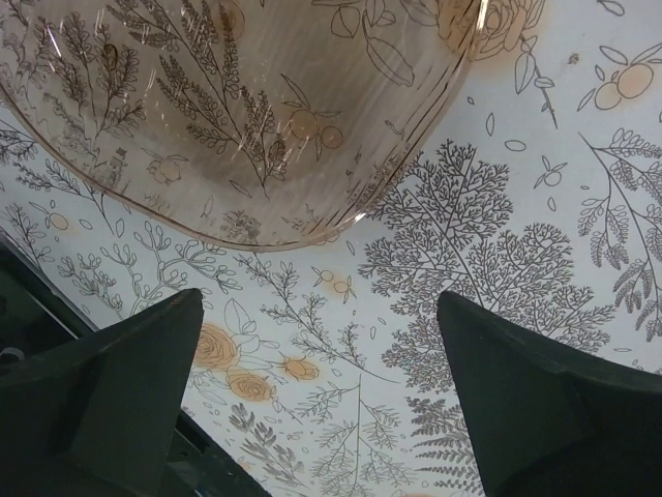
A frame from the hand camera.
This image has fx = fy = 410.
Can you tell how much farther the camera is from the point at [373, 462] than from the point at [21, 129] in millimetres?
=> About 115 millimetres
Compute the depth of the point at [204, 397] in camera coordinates. Use millimetres.
=> About 260 millimetres
What distance is there between the point at [471, 293] and the point at [21, 129] in millimetres?
=> About 203 millimetres
So how far is the point at [462, 150] from the point at [622, 44] in millimetres?
=> About 53 millimetres
how far past the point at [575, 26] is the point at [471, 293], depth-wise
Use millimetres.
=> About 63 millimetres
How far off is the point at [622, 44] from whoever took this picture in millimetres?
=> About 120 millimetres
How far does the point at [462, 150] lie from the point of view of this shot in millimetres?
=> About 145 millimetres
